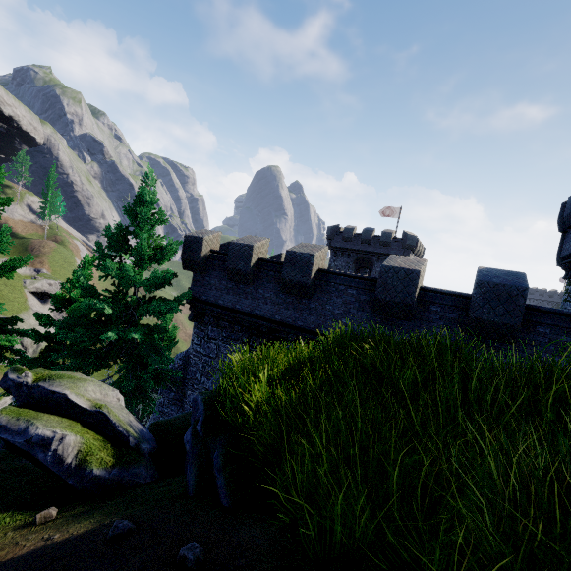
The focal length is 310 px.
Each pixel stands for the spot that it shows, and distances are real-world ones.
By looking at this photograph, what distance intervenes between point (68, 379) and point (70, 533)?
311 centimetres

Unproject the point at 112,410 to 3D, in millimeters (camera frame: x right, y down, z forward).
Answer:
(-3022, 2189, 5498)

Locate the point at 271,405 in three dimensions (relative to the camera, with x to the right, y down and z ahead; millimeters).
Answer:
(-191, 1701, 4416)

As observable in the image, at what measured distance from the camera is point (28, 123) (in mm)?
78868

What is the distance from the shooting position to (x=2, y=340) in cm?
1088

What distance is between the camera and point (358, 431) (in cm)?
328

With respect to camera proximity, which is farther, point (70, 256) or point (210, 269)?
point (70, 256)

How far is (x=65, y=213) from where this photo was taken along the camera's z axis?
78960 mm

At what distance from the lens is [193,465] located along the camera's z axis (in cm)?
406

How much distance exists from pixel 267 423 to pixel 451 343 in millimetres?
2964

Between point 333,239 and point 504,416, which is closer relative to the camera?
point 504,416

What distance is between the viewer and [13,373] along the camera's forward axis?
5807 mm

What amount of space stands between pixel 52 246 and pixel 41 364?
6336 centimetres

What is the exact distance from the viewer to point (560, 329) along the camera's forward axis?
29.9 feet

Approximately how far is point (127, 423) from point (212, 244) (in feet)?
37.3

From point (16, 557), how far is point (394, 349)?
4.81 m

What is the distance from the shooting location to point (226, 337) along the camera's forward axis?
1577 cm

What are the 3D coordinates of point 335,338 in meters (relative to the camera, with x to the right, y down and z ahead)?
(0.95, 1.00, 5.87)

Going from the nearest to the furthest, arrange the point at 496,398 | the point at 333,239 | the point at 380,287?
the point at 496,398 → the point at 380,287 → the point at 333,239

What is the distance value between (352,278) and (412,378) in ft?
28.4

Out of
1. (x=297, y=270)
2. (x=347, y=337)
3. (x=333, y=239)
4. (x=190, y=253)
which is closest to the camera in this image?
(x=347, y=337)

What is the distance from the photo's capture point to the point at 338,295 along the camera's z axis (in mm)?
12479

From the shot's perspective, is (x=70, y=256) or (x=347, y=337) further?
(x=70, y=256)
